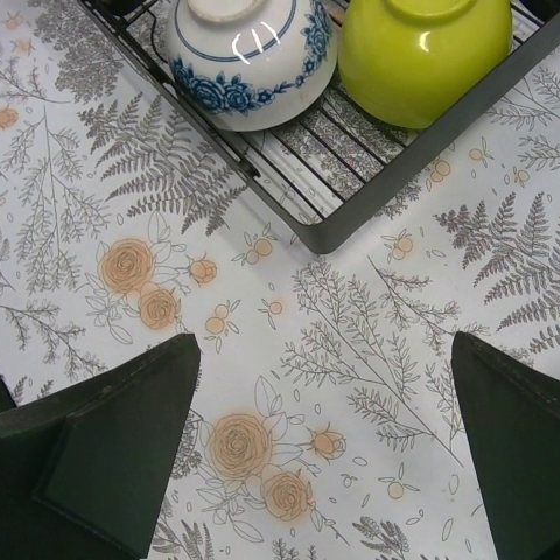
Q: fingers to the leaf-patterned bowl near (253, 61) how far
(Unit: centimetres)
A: The gap is 19.6 centimetres.
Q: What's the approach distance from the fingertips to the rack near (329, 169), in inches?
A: Still 7.2 inches.
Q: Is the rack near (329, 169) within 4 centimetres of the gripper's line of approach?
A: no
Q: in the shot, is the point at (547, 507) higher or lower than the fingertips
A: In the shot, the point at (547, 507) appears lower than the fingertips.
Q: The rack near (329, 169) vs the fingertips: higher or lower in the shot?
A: In the shot, the rack near (329, 169) appears higher than the fingertips.
